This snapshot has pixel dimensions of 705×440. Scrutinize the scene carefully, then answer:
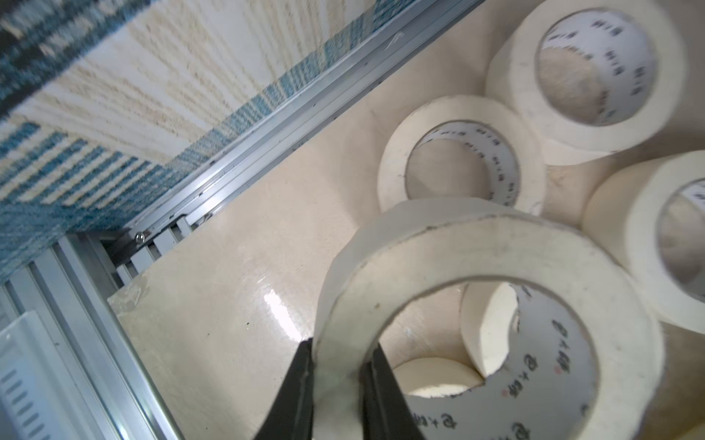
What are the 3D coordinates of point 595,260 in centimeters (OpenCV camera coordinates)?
(7.1, 1.2, 7.0)

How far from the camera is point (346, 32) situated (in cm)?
24.7

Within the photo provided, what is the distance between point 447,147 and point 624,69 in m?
0.136

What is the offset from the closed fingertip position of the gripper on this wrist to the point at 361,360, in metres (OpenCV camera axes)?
(0.005, -0.010, -0.022)

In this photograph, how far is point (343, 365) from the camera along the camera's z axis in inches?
2.90

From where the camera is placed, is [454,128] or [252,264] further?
[252,264]

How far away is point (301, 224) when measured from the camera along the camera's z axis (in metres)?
0.222

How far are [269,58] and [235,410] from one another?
292 mm

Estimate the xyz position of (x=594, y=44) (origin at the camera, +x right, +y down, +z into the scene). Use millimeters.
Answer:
(199, -127, 196)

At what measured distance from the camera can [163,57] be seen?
162 millimetres

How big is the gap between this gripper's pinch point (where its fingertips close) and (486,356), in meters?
0.130

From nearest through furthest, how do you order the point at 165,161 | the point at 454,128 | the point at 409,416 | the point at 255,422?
the point at 409,416 < the point at 454,128 < the point at 255,422 < the point at 165,161

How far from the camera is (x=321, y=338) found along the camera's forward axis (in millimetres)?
73

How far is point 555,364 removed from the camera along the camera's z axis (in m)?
0.090

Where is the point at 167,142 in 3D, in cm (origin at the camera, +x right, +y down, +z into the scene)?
(-16.0, -6.2, 22.3)

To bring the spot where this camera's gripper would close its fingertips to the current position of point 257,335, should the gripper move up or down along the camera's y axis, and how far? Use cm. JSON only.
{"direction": "down", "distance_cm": 5.0}

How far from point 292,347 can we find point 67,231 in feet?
0.790

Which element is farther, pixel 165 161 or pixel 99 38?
pixel 165 161

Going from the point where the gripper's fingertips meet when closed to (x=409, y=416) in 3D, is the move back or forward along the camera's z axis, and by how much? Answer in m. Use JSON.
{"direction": "back", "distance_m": 0.033}

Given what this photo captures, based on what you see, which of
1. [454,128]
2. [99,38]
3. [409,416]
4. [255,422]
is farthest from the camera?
[255,422]

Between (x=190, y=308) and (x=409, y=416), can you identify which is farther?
(x=190, y=308)

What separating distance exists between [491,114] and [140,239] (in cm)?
36.0

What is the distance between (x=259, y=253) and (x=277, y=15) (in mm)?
180

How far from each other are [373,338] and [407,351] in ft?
0.528

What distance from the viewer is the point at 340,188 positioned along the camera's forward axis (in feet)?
0.727

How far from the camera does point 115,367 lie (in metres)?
0.227

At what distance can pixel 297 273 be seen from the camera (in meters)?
0.220
